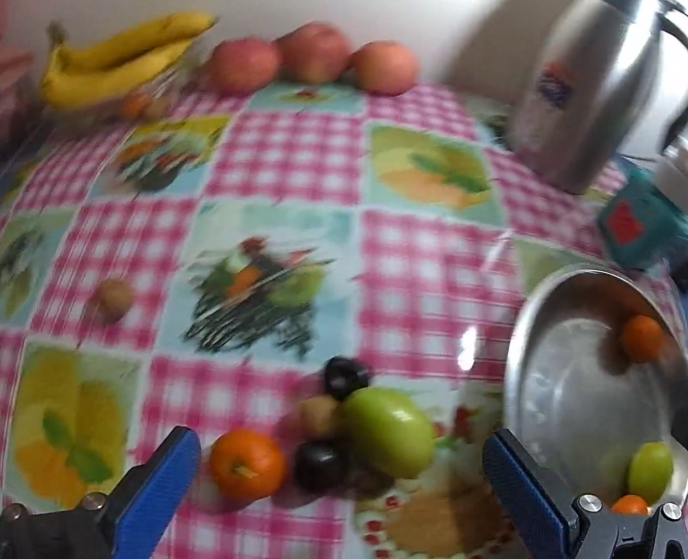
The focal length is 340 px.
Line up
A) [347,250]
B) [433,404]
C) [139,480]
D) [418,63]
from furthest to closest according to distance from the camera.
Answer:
[418,63], [347,250], [433,404], [139,480]

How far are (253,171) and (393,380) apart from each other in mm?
192

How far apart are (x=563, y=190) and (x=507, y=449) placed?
32.5 cm

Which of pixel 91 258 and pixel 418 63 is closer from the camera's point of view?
pixel 91 258

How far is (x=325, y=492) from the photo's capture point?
0.152m

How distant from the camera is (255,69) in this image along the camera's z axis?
30.1 cm

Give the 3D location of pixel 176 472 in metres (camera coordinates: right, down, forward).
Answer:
(-0.051, 0.056, 0.080)

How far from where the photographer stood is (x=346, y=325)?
7.93 inches

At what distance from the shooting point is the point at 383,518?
0.146 metres

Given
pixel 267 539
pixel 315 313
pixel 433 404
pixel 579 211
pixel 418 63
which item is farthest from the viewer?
pixel 418 63

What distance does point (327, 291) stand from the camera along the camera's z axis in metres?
0.212

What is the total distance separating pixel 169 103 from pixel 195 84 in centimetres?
5.8

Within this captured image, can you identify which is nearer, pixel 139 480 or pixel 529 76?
pixel 139 480

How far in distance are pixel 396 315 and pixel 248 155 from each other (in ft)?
0.594

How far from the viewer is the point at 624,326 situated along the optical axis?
0.216m

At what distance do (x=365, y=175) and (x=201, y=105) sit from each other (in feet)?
0.694

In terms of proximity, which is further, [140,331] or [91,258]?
[91,258]

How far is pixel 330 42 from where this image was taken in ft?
1.007

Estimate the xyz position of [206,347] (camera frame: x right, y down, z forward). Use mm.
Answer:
(-81, 39, 186)

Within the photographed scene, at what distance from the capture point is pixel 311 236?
23.2 cm

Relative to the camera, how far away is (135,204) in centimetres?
23.7

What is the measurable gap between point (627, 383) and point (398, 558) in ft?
0.749

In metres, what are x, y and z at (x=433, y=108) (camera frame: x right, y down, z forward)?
(0.101, -0.199, 0.345)
